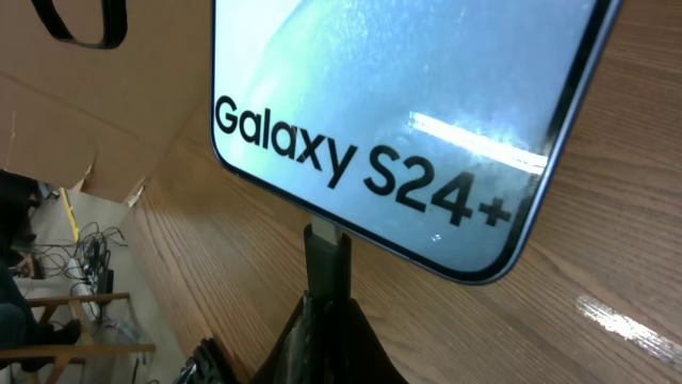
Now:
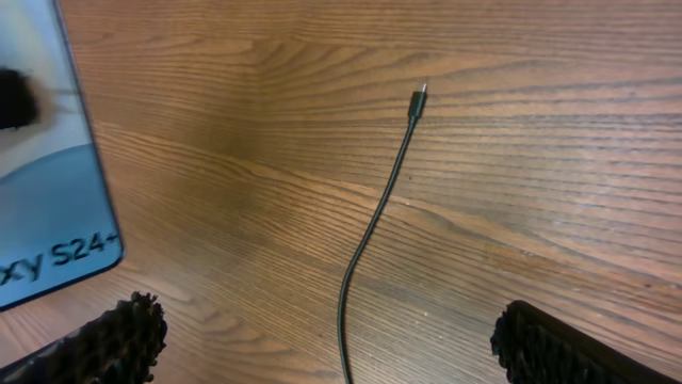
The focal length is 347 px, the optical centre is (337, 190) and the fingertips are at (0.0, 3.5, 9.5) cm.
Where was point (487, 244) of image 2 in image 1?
[583, 293]
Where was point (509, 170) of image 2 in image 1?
[622, 244]
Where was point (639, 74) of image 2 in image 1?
out of view
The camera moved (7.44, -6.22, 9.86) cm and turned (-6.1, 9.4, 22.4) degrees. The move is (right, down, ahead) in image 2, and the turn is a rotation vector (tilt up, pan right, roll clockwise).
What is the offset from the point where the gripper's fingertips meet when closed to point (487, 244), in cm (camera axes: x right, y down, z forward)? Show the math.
Same point in image 1: (583, 293)
Lens distortion: small
Without the rotation = (583, 293) rotated by (6.1, -9.4, -22.4) degrees = (516, 167)
Shift in y = 167 - 244 = -77 px
Pixels from centre = 167 - 190 = -23 px
Depth = (focal length * move down - pixels from centre * move ahead) / shift = (347 * (-6.22) - (-23) * 9.86) / (-77) = (-2158.34 - (-226.78)) / (-77) = -1931.56 / (-77) = 25.1 cm
Right of the camera = (x - centre x) * depth / focal length = (487 - 337) * 25.1 / 347 = 10.9 cm
Down from the camera = (y - centre y) * depth / focal length = (244 - 190) * 25.1 / 347 = 3.9 cm
Offset = (right, down, depth) - fingertips = (10.9, 3.9, 25.1) - (0.0, 3.5, 9.5) = (10.9, 0.4, 15.6) cm
Would closing now pinch that exact spot? no
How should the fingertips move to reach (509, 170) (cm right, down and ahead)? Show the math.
Same point in image 1: (622, 244)
Lens distortion: small
Without the rotation = (622, 244) rotated by (6.1, -9.4, -22.4) degrees = (532, 113)
Shift in y = 113 - 170 = -57 px
Pixels from centre = 113 - 190 = -77 px
Depth = (focal length * move down - pixels from centre * move ahead) / shift = (347 * (-6.22) - (-77) * 9.86) / (-57) = (-2158.34 - (-759.22)) / (-57) = -1399.12 / (-57) = 24.5 cm
Right of the camera = (x - centre x) * depth / focal length = (509 - 337) * 24.5 / 347 = 12.1 cm
Down from the camera = (y - centre y) * depth / focal length = (170 - 190) * 24.5 / 347 = -1.4 cm
Offset = (right, down, depth) - fingertips = (12.1, -1.4, 24.5) - (0.0, 3.5, 9.5) = (12.1, -4.9, 15.0) cm
Would closing now pinch that exact spot? no
